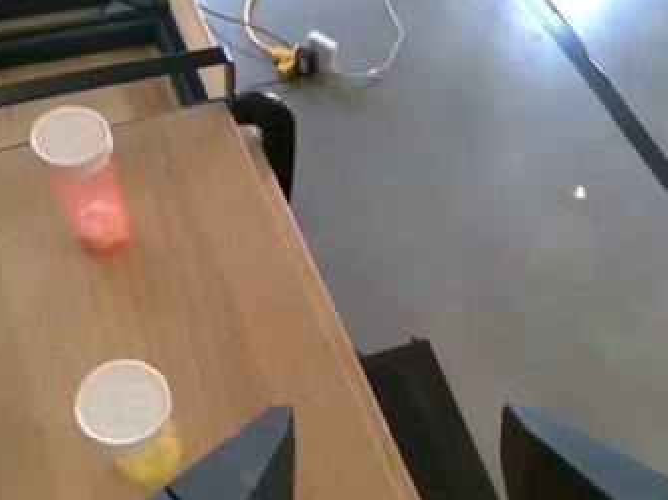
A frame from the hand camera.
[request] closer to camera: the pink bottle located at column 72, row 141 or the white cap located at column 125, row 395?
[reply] Closer: the white cap
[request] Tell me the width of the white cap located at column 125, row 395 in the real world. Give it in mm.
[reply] I'd say 27 mm.
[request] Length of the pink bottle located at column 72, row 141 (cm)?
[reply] That's around 6.0 cm.
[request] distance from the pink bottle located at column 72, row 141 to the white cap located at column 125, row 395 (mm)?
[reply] About 96 mm.
